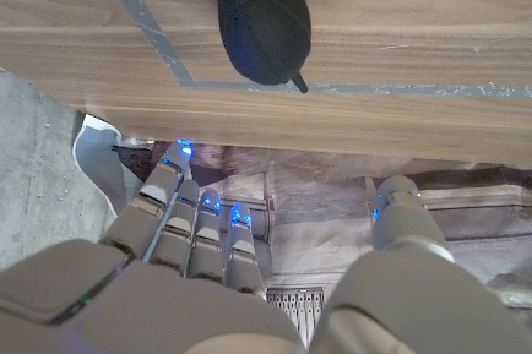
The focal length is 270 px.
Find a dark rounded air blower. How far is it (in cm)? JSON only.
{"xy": [264, 14], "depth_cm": 14.1}
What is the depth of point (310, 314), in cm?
47.1
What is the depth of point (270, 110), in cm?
36.1
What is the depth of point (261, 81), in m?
0.181
